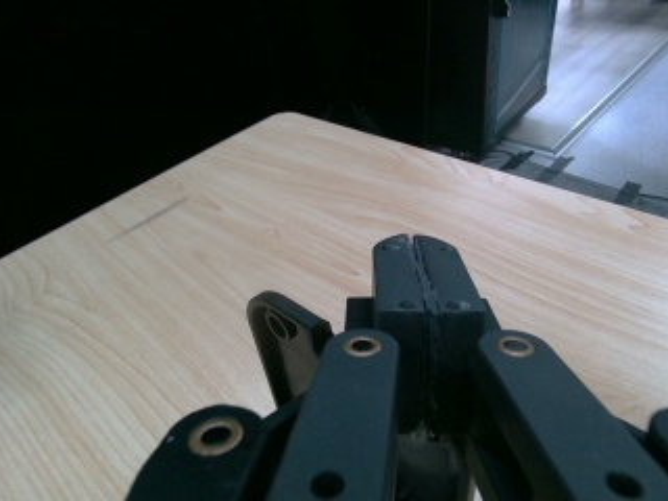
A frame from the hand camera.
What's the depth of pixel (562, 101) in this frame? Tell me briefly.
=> Depth: 188 cm.
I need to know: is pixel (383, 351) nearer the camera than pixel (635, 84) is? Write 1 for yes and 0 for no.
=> 1
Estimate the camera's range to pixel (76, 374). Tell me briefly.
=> Roughly 33 cm from the viewpoint.
